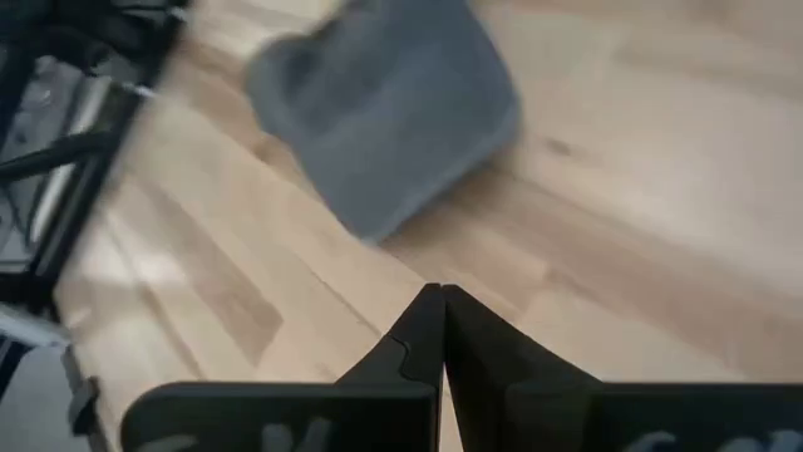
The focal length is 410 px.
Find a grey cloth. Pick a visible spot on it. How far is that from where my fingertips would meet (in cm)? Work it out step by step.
Where the fingertips would meet: at (445, 299), depth ≈ 10.9 cm
Grey cloth: at (383, 96), depth ≈ 23.9 cm
Ahead = object depth - fingertip depth = 23.9 - 10.9 = 13.0 cm
Right of the fingertips ≈ -2.4 cm
Down from the fingertips ≈ -9.7 cm
Distance = sqrt(ahead^2 + right^2 + down^2) = sqrt(13.0^2 + (-2.4)^2 + (-9.7)^2) = 16.4 cm
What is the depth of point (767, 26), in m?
0.185
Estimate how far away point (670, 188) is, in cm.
19.2
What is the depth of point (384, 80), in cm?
23.9
